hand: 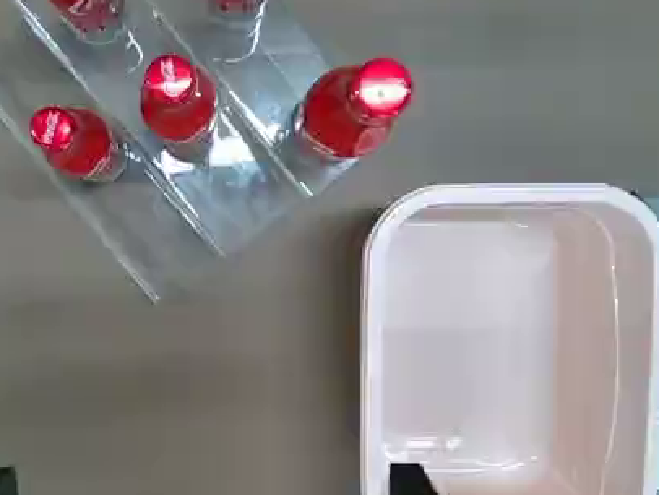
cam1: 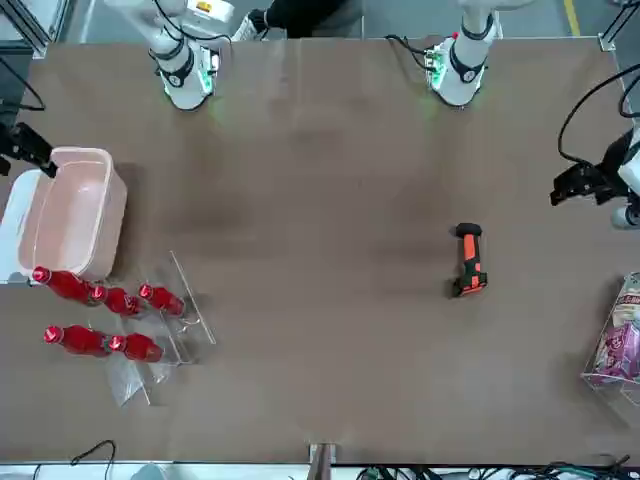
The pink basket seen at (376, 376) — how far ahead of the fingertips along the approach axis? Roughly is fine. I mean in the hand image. approximately 329 millimetres
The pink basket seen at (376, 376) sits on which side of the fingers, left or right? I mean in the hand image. right
